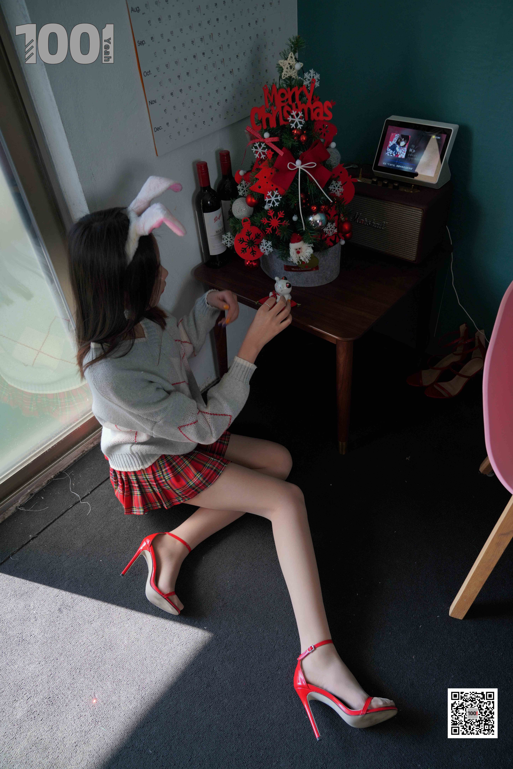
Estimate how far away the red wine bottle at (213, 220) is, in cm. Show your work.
Edges: (202, 161), (217, 267)
Real size ≈ 31.6 cm
Size in pixels = √((217 − 202)² + (267 − 161)²) = 107 px
Focal length ≈ 510 px
Depth = focal length × real size / size in pixels = 510 × 31.6 / 107 = 150.6 cm
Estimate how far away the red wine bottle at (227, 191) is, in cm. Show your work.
Edges: (227, 150), (227, 231)
Real size ≈ 25.0 cm
Size in pixels = 231 − 150 = 81 px
Depth = focal length × real size / size in pixels = 510 × 25.0 / 81 = 157.4 cm
